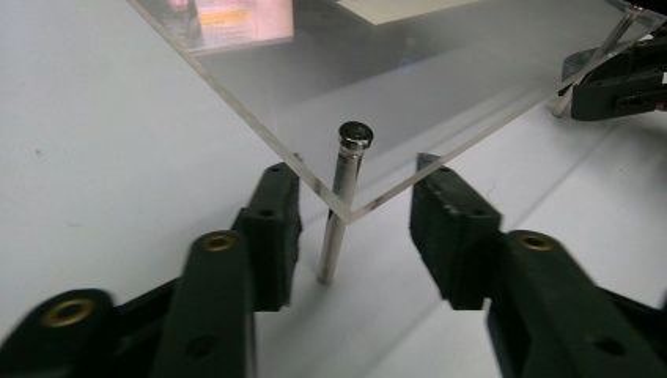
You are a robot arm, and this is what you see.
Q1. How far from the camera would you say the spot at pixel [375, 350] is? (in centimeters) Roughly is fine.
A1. Approx. 12 cm

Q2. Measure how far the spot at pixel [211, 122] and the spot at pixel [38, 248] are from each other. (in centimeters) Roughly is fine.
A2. Approx. 8 cm

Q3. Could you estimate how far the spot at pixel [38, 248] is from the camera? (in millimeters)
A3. Approx. 108 mm

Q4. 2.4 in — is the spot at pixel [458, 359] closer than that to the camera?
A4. No

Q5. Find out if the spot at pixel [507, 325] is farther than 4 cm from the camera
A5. Yes

